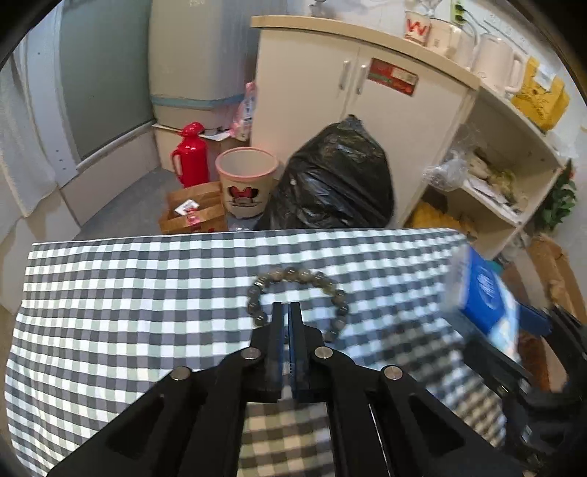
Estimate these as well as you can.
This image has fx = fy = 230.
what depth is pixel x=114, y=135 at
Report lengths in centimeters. roughly 74.3 centimeters
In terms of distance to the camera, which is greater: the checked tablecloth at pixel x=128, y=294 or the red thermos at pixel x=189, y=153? the red thermos
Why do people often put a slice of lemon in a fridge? A slice of lemon can help to freshen the air and reduce unpleasant smells.
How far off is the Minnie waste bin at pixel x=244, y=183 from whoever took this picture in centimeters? roughly 76.2 centimeters
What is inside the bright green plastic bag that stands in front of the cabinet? The bag in front of the cabinet is black, not green, and its contents can't be seen.
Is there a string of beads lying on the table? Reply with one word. Yes
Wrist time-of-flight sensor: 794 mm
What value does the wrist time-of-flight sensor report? 794 mm
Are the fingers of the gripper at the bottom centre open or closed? The gripper is closed, with its two fingers almost touching.
